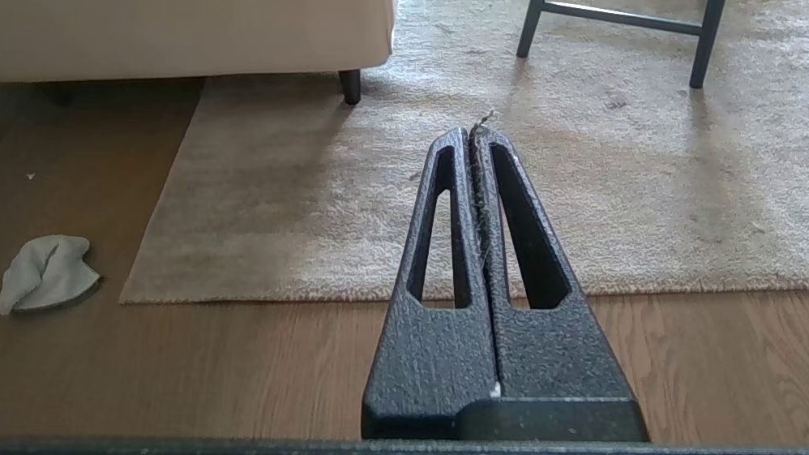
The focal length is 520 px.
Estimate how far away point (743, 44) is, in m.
1.180
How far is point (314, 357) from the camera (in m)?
0.770
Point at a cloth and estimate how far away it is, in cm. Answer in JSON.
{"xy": [44, 272], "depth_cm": 83.0}
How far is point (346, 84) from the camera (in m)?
1.074
